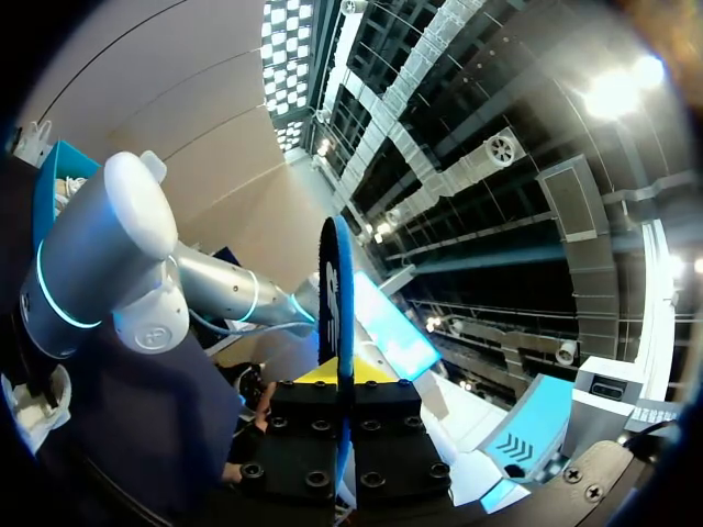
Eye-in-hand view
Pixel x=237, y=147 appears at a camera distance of 2.01m.
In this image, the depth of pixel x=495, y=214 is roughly 4.19m.
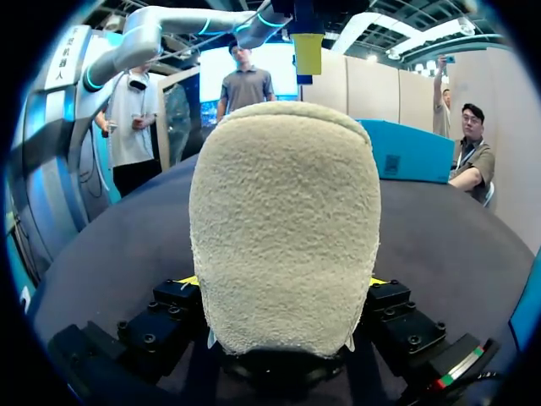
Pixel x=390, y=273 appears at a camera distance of 0.14m.
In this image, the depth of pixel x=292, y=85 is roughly 1.51m.
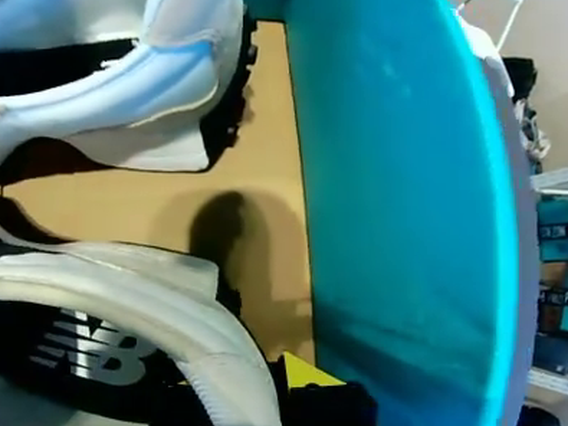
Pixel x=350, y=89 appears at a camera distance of 0.13m.
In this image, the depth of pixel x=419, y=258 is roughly 0.09m.
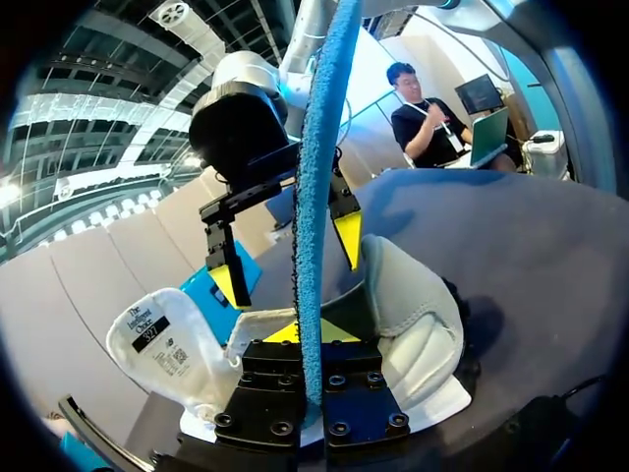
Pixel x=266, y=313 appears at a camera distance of 0.13m.
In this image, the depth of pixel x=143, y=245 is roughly 1.71m.
